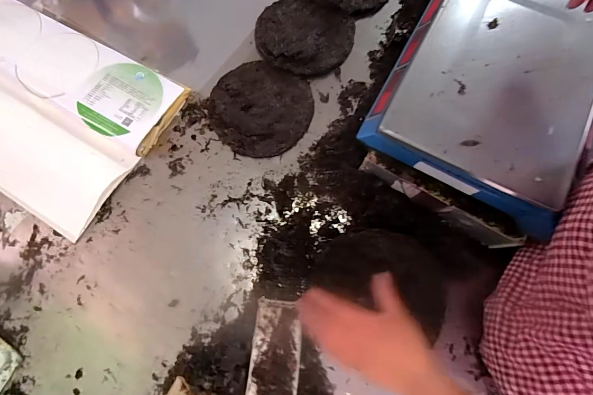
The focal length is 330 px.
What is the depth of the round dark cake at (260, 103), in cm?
64.1
